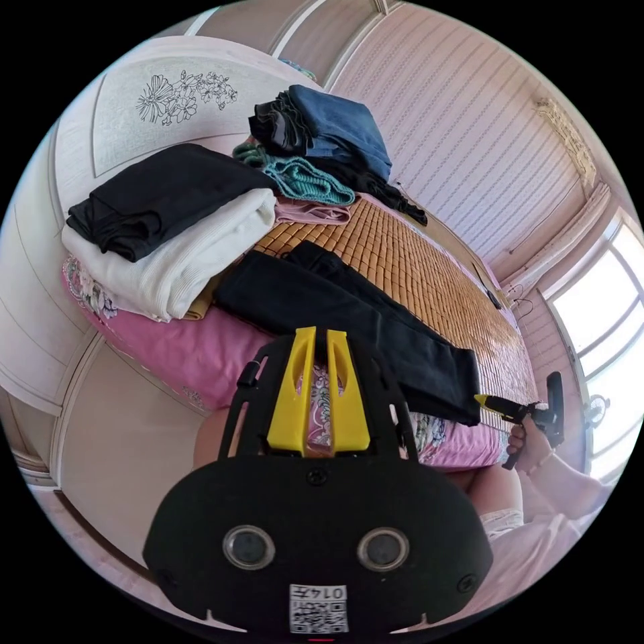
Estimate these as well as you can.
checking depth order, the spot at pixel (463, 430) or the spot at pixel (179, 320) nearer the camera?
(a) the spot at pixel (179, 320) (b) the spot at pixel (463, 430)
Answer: a
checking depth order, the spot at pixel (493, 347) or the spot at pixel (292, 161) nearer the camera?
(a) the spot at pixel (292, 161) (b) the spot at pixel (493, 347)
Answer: a
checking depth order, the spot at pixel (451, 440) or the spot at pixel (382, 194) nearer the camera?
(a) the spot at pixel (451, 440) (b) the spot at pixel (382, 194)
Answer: a
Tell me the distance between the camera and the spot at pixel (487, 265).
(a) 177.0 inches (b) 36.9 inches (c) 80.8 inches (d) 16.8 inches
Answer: c
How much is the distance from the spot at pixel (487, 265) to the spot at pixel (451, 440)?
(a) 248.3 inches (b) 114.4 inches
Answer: b
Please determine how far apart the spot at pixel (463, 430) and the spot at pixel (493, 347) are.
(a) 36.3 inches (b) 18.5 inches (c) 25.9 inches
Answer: c
